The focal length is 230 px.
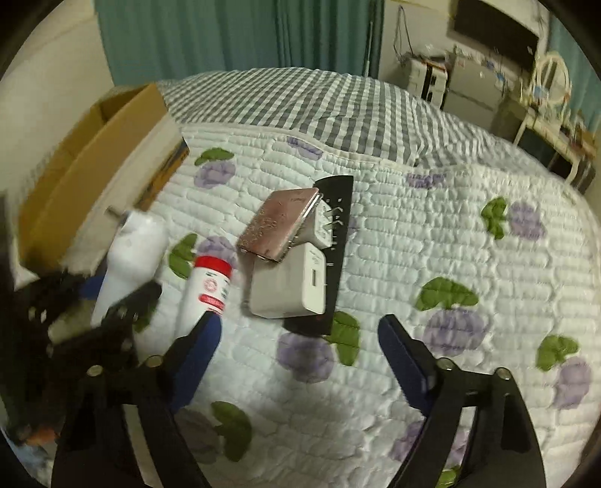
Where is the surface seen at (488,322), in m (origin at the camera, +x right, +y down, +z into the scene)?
(0.141, 0.052, 0.124)

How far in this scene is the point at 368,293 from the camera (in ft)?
0.592

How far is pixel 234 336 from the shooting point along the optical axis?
0.172 m

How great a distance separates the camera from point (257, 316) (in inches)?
7.24

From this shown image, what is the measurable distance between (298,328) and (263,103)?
310 millimetres

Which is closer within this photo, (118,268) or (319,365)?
(118,268)

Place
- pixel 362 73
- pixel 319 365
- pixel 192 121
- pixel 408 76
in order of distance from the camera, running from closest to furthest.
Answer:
pixel 319 365 → pixel 192 121 → pixel 408 76 → pixel 362 73

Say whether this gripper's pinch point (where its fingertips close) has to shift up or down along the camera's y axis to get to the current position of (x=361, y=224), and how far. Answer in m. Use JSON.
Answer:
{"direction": "up", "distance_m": 0.063}

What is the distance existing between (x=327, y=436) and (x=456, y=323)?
0.122 meters

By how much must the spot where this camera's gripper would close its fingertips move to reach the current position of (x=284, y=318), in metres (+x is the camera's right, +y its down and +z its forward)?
(-0.013, 0.016, 0.052)

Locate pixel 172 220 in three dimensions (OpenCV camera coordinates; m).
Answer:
(-0.134, -0.034, 0.218)

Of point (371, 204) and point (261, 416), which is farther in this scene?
point (371, 204)

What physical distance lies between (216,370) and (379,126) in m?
0.312

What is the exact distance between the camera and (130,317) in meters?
0.122

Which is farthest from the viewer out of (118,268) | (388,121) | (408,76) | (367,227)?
(408,76)

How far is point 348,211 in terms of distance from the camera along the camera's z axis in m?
0.202

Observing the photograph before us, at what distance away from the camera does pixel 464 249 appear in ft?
0.527

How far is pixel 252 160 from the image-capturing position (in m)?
0.238

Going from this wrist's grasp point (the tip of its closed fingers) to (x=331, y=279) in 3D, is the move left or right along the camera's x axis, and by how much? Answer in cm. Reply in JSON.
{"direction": "right", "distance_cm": 2.3}

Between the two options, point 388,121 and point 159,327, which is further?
point 388,121

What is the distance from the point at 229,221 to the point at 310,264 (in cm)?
10.2

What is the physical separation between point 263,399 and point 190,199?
0.674 feet

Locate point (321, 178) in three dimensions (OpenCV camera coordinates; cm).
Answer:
(2.3, -7.8, 23.5)

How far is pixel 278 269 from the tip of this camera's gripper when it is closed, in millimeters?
50

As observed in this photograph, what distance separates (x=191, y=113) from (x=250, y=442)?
0.453m

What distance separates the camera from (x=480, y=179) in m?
0.167

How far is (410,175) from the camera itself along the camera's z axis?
21.7 cm
